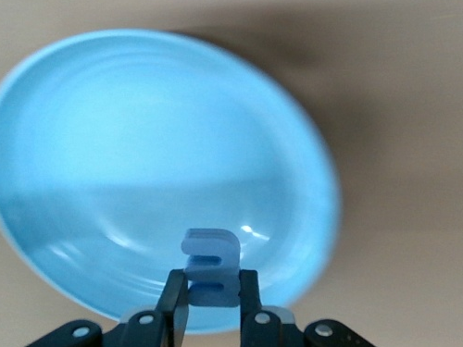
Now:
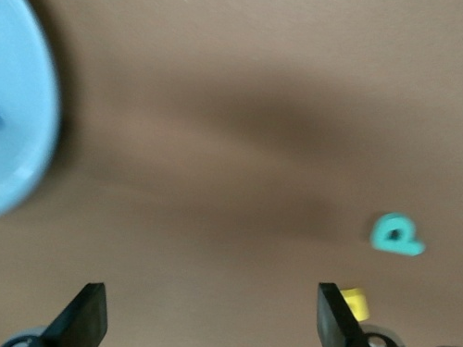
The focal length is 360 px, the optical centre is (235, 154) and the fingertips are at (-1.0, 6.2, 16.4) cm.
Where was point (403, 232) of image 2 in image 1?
out of view
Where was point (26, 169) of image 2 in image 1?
[303, 245]
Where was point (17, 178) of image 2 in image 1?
[293, 258]
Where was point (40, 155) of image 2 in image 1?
[320, 224]
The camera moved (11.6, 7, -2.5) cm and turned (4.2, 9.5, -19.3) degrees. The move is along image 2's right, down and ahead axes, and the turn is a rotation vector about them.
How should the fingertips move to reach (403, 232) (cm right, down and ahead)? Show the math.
In image 1: out of view, so can't triangulate
Estimated depth ~ 24.1 cm
Right of the camera ~ 11.4 cm
Down from the camera ~ 5.2 cm
Offset = (right, down, depth) - fingertips = (11.4, 5.2, 24.1) - (-1.0, 6.2, 16.4) = (12.4, -1.0, 7.7) cm
Would the fingertips close on that exact spot? no
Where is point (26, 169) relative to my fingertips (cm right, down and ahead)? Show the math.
In image 1: (303, 245)
Lens distortion: small
With the camera's turn undone = (303, 245) rotated by (-4.2, -9.5, 19.3) degrees = (206, 280)
Shift in x = 206 - 26 = 180 px
Pixels from centre = 206 - 235 = -29 px
Depth = (focal length * move right - pixels from centre * move ahead) / shift = (360 * 11.6 - (-29) * (-2.5)) / 180 = (4176 - 72.5) / 180 = 4103.5 / 180 = 22.8 cm
Right of the camera ~ -13.4 cm
Down from the camera ~ 1.0 cm
Offset = (right, down, depth) - fingertips = (-13.4, 1.0, 22.8) - (-1.0, 6.2, 16.4) = (-12.4, -5.2, 6.4) cm
Would the fingertips close on that exact spot? no
